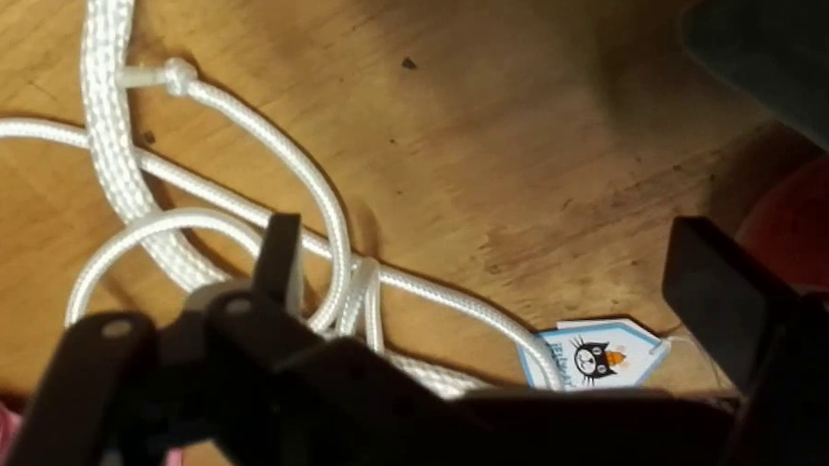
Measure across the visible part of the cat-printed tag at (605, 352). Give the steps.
Physical span ≈ 4.2 cm
Edges: (553, 357), (668, 348)
Span in the image = √((668 - 553)² + (357 - 348)²) = 115 px
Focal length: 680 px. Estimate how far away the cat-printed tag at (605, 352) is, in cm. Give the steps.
Depth = focal length × physical span / span in the image = 680 × 4.2 / 115 = 24.8 cm
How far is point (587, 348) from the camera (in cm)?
26.4
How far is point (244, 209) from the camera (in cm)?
24.2
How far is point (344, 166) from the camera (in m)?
0.23
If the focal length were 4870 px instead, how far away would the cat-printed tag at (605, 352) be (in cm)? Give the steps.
Depth = focal length × physical span / span in the image = 4870 × 4.2 / 115 = 177.9 cm
